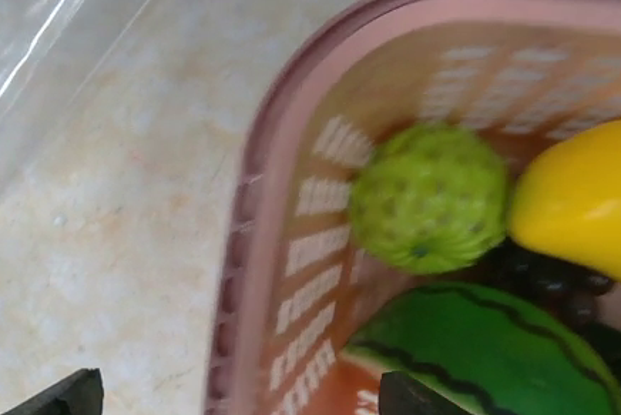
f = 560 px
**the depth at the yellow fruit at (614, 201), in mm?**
The yellow fruit at (614, 201) appears at a camera distance of 229 millimeters.

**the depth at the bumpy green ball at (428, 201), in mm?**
The bumpy green ball at (428, 201) appears at a camera distance of 254 millimeters.

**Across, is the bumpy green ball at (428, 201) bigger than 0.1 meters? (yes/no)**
No

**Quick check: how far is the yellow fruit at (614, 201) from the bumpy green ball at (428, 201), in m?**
The direct distance between the yellow fruit at (614, 201) and the bumpy green ball at (428, 201) works out to 0.075 meters.

